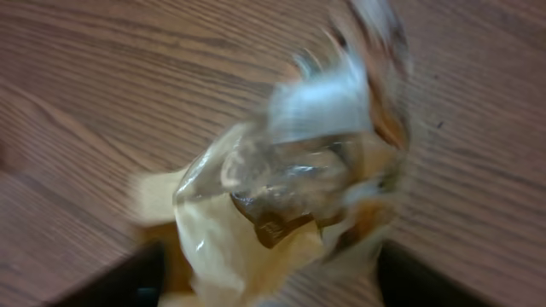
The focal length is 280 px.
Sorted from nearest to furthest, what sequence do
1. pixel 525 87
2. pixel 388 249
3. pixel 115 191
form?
pixel 388 249 → pixel 525 87 → pixel 115 191

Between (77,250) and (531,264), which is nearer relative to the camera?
(531,264)

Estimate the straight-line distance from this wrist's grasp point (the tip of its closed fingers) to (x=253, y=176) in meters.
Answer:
0.11

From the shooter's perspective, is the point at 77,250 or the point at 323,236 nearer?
the point at 323,236

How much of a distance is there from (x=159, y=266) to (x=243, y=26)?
196mm

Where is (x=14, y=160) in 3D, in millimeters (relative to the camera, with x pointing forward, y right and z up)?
(269, -251, -8)

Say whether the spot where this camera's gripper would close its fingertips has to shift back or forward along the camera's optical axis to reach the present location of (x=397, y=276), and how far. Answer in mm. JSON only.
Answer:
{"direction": "back", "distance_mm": 19}

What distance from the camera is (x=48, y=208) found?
0.862 feet

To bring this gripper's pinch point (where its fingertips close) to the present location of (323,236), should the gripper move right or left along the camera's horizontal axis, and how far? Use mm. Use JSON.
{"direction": "right", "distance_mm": 38}

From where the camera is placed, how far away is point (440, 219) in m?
0.20

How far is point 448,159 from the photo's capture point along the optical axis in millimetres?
199

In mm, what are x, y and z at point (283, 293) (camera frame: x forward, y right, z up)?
(223, 11, -114)

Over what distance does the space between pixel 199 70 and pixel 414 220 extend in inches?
8.13

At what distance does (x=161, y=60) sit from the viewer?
23.7cm

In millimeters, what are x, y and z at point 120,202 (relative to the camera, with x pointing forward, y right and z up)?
(248, -135, -45)

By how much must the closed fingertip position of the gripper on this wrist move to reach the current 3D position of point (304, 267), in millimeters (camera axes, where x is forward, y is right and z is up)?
(125, 28, -57)

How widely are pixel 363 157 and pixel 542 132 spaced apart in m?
0.12

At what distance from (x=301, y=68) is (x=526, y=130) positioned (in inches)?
6.42

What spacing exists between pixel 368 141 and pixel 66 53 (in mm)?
279

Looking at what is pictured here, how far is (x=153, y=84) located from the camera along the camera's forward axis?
0.24 meters

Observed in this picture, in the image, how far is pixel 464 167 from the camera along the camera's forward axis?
197mm

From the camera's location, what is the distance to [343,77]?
0.21 meters

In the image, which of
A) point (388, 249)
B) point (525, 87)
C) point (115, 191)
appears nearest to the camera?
point (388, 249)

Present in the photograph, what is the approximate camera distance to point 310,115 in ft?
0.66

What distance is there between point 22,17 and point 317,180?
0.32 m

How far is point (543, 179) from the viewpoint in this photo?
0.619 ft
